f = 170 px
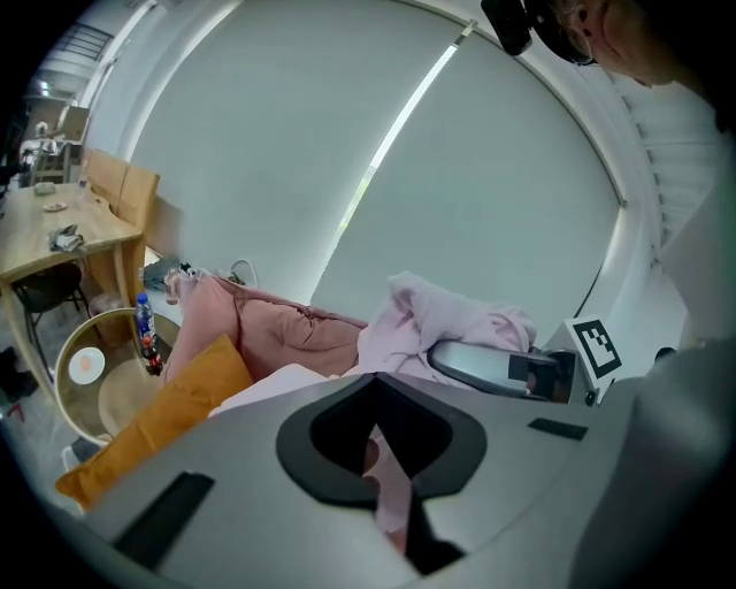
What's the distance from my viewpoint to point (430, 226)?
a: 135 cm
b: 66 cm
b
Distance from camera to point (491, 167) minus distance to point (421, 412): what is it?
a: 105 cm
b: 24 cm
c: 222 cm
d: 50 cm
d
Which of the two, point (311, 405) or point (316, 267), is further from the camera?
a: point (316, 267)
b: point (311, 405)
a
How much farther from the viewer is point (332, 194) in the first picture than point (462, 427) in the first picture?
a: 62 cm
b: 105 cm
a
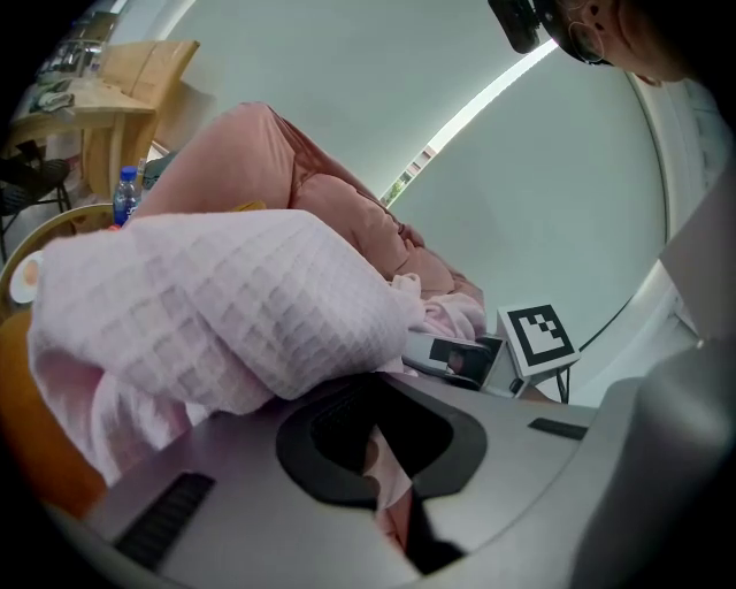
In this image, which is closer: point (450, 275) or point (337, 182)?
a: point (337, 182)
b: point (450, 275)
a
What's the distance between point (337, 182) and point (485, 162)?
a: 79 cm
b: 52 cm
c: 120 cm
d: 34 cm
b
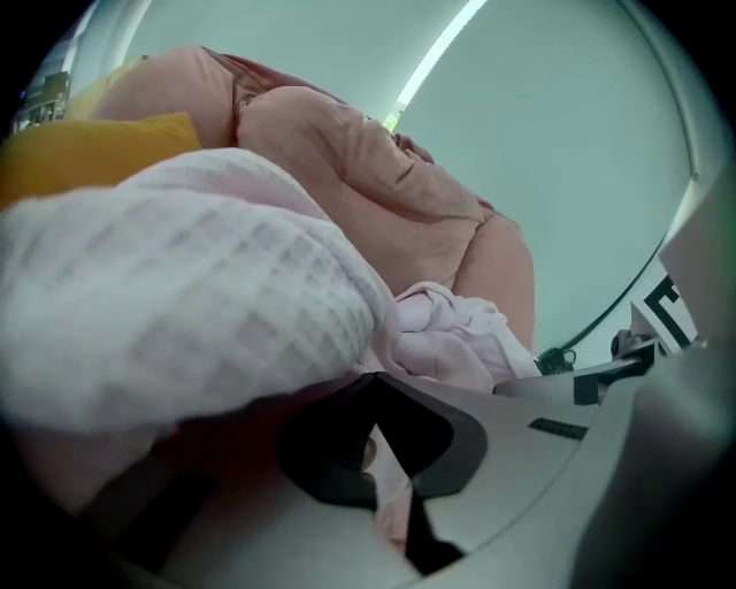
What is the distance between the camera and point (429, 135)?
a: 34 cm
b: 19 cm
a
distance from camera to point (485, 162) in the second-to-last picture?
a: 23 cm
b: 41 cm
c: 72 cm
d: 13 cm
b
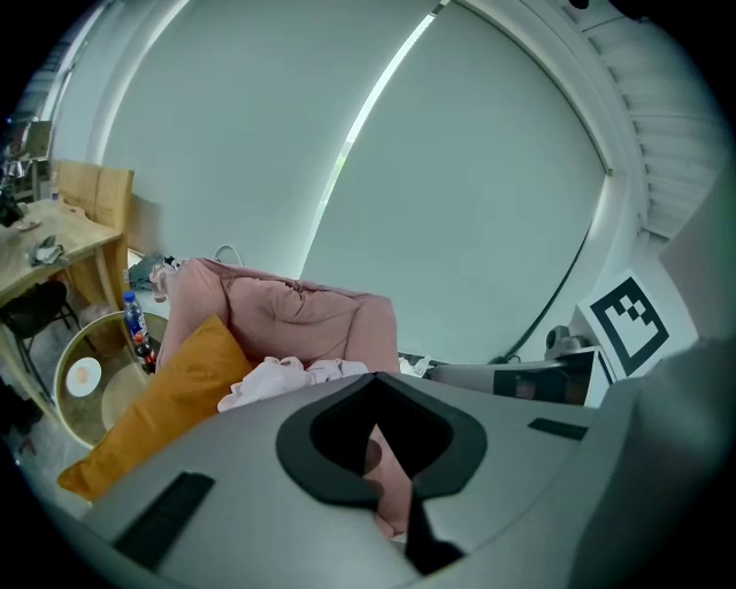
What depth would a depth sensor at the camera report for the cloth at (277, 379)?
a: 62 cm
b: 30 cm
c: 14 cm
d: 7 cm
b
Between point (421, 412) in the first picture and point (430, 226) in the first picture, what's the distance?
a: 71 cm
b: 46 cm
a
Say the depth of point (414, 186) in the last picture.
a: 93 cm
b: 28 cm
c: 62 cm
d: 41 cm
c
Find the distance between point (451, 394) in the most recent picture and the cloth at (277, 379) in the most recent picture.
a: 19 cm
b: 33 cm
b
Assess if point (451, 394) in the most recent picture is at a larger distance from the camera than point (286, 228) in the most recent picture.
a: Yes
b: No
b
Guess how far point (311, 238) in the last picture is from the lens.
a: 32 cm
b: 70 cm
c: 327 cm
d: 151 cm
b
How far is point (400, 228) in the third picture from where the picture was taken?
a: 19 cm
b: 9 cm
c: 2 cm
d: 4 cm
a
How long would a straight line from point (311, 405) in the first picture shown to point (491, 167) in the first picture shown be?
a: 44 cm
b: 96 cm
b
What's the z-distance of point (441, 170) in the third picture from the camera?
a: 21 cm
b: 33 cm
a
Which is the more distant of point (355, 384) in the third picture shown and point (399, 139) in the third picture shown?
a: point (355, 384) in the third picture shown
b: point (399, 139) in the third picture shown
b
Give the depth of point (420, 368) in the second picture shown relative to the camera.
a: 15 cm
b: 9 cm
a
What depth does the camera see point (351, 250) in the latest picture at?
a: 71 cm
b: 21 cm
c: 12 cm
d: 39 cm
a
